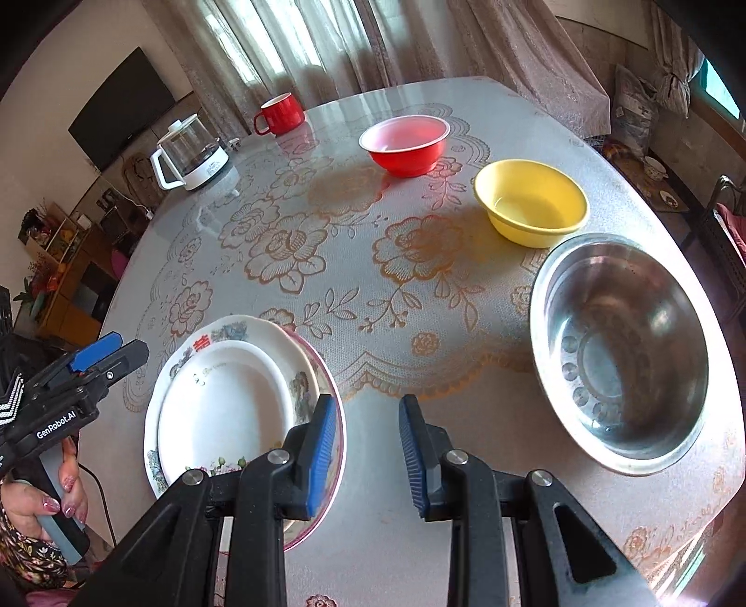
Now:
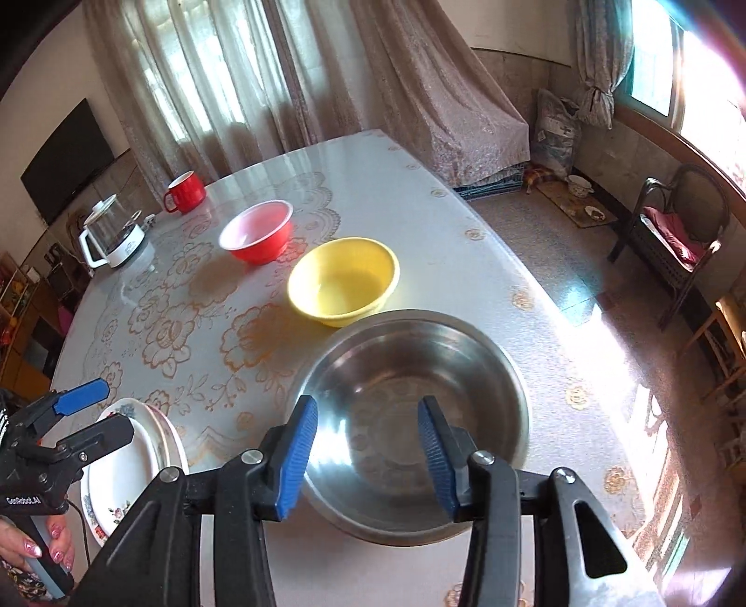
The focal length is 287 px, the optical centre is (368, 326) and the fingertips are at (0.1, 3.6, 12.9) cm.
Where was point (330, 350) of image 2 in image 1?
[561, 261]
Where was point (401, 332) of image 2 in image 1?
[614, 257]
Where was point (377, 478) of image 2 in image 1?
[589, 410]
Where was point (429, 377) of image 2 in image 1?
[625, 313]
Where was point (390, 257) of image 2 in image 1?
[575, 186]
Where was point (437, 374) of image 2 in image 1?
[632, 311]
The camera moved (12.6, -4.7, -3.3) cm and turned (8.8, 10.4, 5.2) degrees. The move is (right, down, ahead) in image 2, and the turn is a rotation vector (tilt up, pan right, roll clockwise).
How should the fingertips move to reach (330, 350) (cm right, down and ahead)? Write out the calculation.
Same point in image 1: (561, 261)
Lens distortion: too large to triangulate
Estimated depth ~ 22.0 cm
Right of the camera = (x - centre x) * depth / focal length = (330 - 368) * 22.0 / 287 = -2.9 cm
Down from the camera = (y - centre y) * depth / focal length = (350 - 326) * 22.0 / 287 = 1.8 cm
From the fingertips = (right, down, depth) - fingertips = (-2.9, 1.8, 22.0) - (0.1, 3.6, 12.9) = (-3.0, -1.8, 9.1) cm
Between the fingers? no
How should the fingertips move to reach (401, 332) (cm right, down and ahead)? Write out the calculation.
Same point in image 1: (614, 257)
Lens distortion: too large to triangulate
Estimated depth ~ 22.9 cm
Right of the camera = (x - centre x) * depth / focal length = (401 - 368) * 22.9 / 287 = 2.6 cm
Down from the camera = (y - centre y) * depth / focal length = (332 - 326) * 22.9 / 287 = 0.5 cm
From the fingertips = (right, down, depth) - fingertips = (2.6, 0.5, 22.9) - (0.1, 3.6, 12.9) = (2.5, -3.1, 10.0) cm
Between the fingers? no
